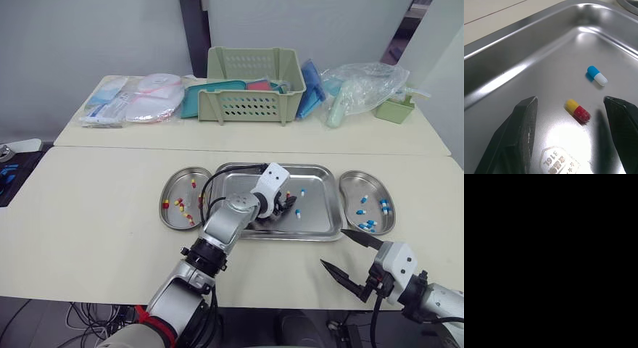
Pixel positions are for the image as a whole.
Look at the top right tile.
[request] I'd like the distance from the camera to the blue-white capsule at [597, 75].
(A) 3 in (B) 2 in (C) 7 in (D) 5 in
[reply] D
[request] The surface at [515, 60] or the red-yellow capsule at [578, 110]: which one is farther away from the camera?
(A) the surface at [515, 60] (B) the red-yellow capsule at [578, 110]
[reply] A
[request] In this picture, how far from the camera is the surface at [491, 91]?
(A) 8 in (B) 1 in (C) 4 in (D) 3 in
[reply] C
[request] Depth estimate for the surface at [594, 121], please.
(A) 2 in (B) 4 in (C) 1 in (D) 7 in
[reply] B
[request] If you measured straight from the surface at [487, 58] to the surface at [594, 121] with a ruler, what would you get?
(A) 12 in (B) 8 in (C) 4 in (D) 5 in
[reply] C
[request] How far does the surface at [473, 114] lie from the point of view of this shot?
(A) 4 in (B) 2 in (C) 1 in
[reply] A
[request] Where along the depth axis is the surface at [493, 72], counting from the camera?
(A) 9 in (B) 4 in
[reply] B
